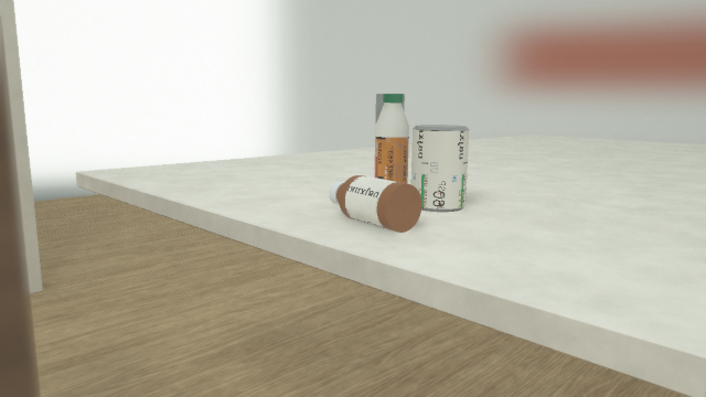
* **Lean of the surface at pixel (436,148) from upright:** 0 deg
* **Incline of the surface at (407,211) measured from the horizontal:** 90 deg
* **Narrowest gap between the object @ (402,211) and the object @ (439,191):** 7.2 cm
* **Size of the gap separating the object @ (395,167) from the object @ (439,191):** 3.4 cm
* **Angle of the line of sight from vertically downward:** 80 deg
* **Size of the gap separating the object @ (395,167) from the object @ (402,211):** 10.7 cm
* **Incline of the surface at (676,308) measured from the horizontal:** 0 deg
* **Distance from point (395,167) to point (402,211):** 19.9 cm
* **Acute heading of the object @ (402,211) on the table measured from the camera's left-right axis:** 52 deg
